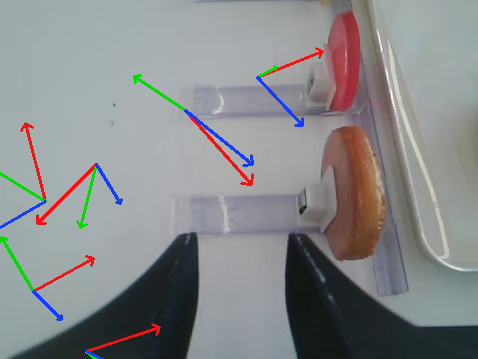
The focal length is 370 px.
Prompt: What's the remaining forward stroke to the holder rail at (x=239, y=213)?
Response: 17.4cm.

